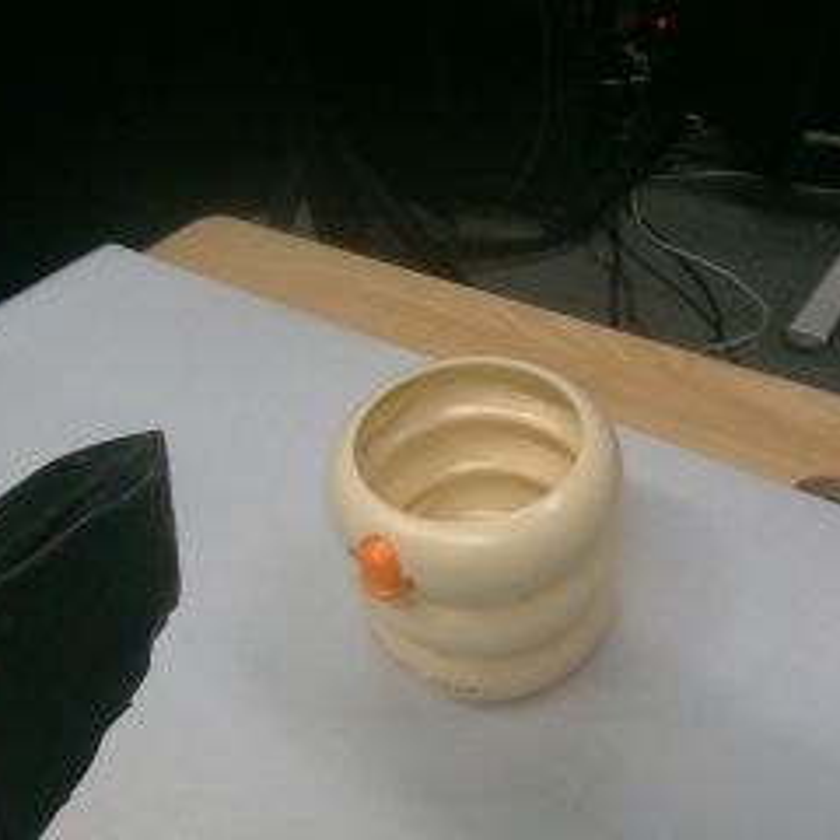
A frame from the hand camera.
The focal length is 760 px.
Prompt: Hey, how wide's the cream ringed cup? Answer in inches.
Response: approximately 3.6 inches

